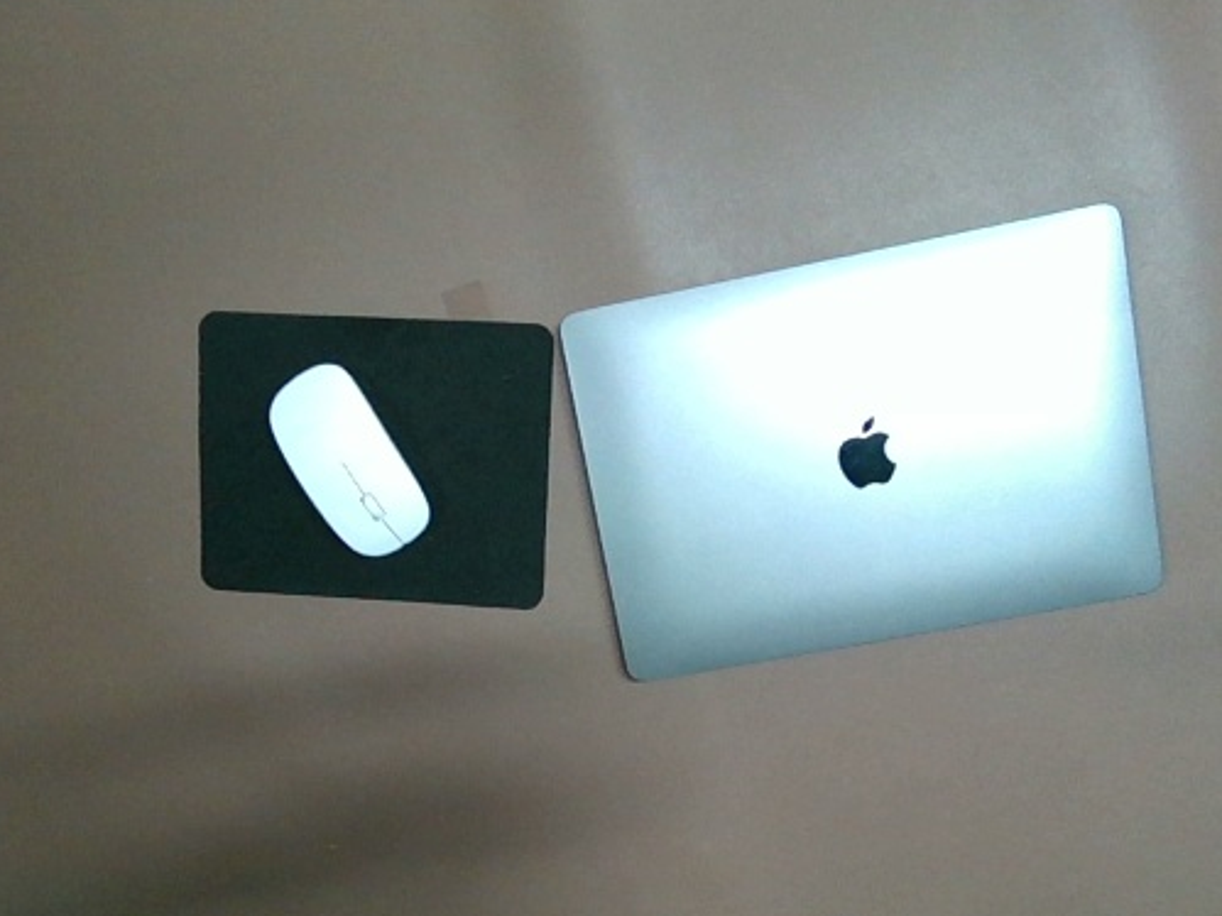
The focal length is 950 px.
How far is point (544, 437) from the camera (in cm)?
54.0
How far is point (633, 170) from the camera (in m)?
0.516
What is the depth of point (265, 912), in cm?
59.6
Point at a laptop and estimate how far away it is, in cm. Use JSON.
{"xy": [882, 444], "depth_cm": 52.3}
